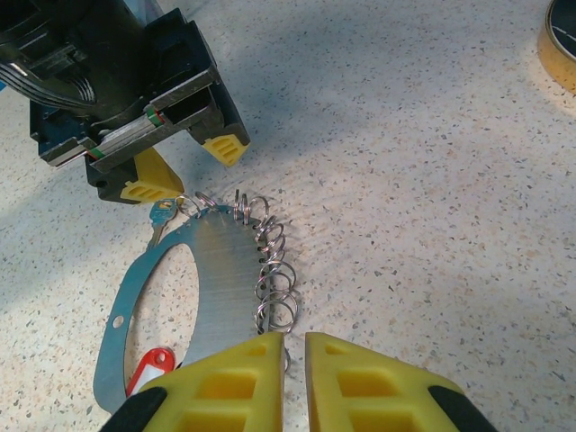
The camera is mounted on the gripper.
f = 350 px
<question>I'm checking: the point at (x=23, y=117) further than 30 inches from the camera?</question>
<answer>No</answer>
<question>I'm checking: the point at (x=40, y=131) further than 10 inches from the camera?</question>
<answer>No</answer>
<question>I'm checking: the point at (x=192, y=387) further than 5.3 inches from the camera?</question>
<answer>No</answer>
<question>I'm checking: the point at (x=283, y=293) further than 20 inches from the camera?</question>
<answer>No</answer>
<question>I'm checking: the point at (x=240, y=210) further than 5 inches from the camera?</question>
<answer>Yes</answer>
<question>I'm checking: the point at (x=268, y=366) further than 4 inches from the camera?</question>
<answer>No</answer>
